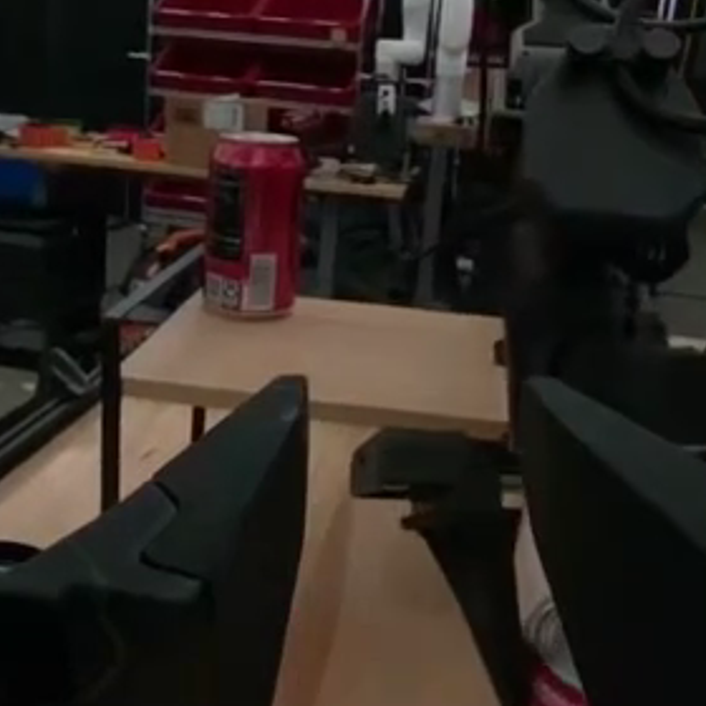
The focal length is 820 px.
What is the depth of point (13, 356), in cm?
300.5
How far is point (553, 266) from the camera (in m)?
0.319
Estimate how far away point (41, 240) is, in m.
2.890
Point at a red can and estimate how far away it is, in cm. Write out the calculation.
Position in the image: (258, 165)
Opposite edges: (248, 317), (259, 136)
Size in pixels = √((259 − 248)² + (317 − 136)²) = 181 px
True size ≈ 12.2 cm
Distance = focal length × true size / size in pixels = 820 × 12.2 / 181 = 55.3 cm
